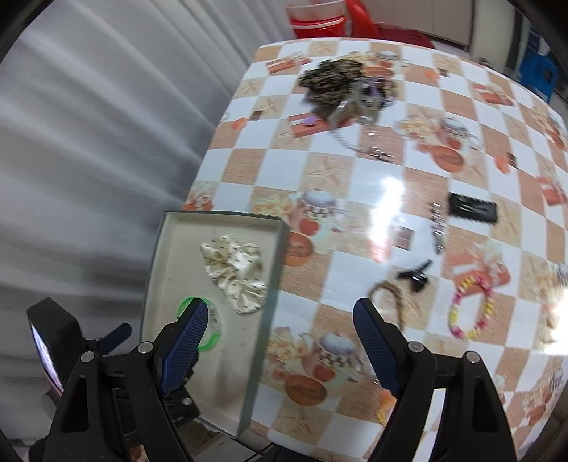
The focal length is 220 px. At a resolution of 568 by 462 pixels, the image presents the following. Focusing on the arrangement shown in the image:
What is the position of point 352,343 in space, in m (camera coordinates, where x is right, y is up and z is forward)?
(0.077, -0.125, 0.217)

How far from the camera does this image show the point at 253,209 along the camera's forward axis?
12.08 inches

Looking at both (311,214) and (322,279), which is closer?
(322,279)

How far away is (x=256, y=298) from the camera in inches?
10.01

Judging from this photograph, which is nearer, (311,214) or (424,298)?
(424,298)

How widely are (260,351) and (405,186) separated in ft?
0.866

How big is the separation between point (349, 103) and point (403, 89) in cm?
12.3

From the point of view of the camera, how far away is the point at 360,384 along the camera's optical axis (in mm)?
197

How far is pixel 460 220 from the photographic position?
0.208 meters

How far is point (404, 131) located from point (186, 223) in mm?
364

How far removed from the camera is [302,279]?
0.847 ft

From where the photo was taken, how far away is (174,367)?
66mm

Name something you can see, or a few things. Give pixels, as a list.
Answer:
- silver chain (437, 228)
- red container (318, 17)
- black comb clip (472, 208)
- rope bracelet (390, 293)

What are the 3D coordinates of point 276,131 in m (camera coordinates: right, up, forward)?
(-0.011, 0.159, 0.332)

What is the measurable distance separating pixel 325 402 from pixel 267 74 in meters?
0.565

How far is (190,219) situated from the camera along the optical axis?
0.339 m

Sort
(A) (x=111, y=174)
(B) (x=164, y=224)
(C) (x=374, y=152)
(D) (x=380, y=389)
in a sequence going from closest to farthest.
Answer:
(D) (x=380, y=389) < (C) (x=374, y=152) < (B) (x=164, y=224) < (A) (x=111, y=174)

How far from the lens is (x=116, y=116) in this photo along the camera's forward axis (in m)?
0.354
